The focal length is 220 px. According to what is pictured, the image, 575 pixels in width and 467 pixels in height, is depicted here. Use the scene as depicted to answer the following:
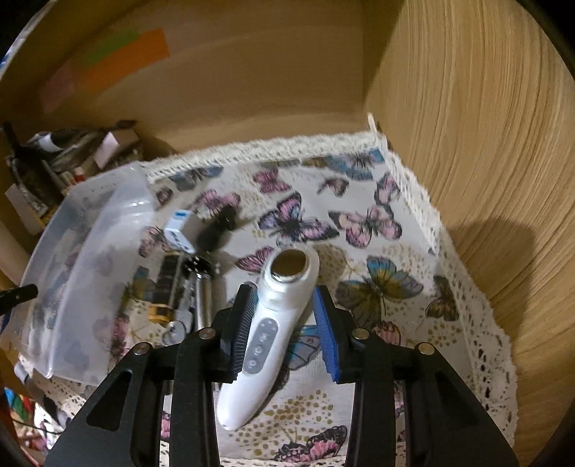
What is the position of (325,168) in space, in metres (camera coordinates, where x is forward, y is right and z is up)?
(0.286, 0.060, 0.094)

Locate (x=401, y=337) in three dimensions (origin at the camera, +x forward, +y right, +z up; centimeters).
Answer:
(13.9, 9.2, -7.6)

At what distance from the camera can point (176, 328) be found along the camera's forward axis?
0.167m

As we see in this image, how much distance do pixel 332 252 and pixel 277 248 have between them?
0.173 ft

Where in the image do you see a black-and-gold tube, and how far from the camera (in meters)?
(165,287), 0.188 meters

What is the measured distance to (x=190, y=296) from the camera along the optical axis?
18.6 cm

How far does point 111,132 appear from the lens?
273mm

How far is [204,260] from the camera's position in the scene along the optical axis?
19.2 cm

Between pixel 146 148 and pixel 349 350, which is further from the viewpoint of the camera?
pixel 146 148

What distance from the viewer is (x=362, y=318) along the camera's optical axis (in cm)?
15.3

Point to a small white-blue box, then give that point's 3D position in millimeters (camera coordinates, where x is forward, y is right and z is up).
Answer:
(178,229), at (198, -100, 8)

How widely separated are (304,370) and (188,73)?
1.418 feet

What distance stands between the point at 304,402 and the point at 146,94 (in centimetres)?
48.9

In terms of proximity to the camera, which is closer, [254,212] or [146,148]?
[254,212]

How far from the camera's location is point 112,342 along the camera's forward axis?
15.6 centimetres

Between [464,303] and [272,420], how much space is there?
169 mm

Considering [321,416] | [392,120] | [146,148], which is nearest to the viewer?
[321,416]

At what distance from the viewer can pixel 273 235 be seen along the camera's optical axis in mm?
225

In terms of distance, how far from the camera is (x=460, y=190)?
0.134 meters
